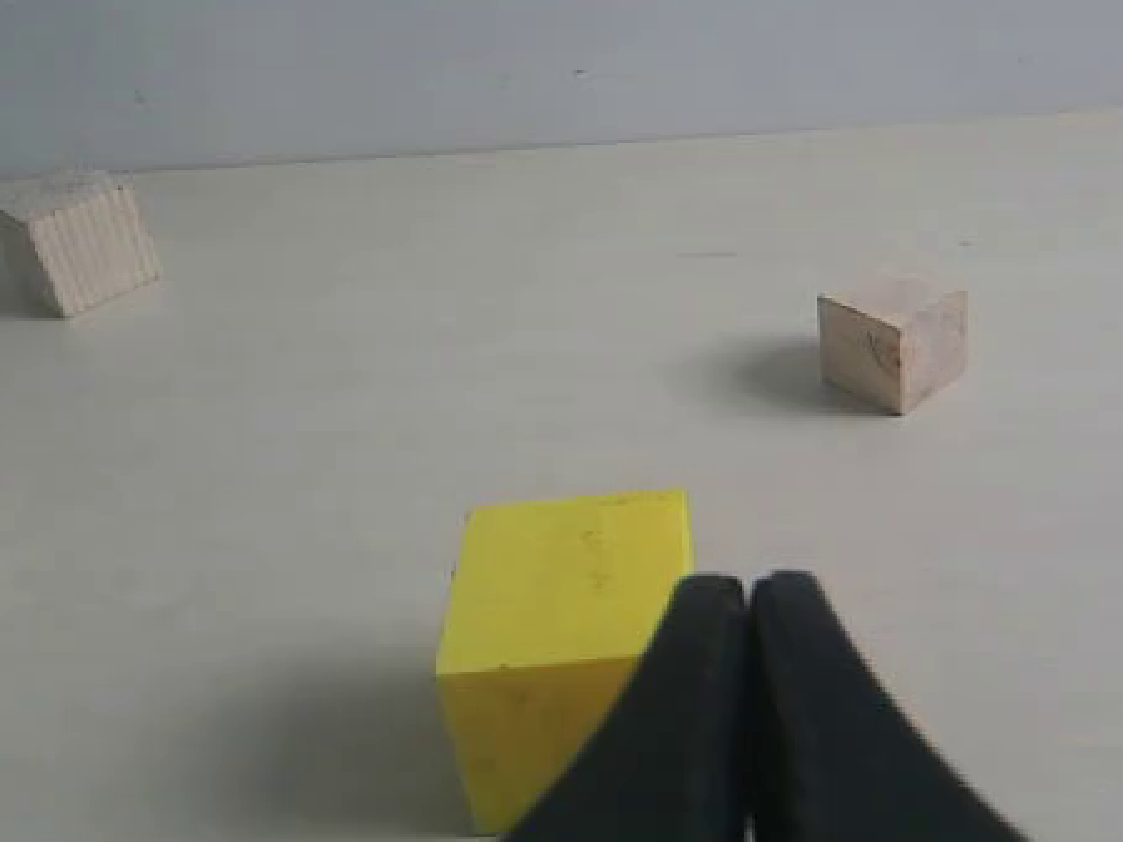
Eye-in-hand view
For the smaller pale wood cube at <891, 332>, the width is 5cm.
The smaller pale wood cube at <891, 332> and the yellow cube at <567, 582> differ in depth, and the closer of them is the yellow cube.
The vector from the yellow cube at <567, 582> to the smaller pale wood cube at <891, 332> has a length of 17cm.
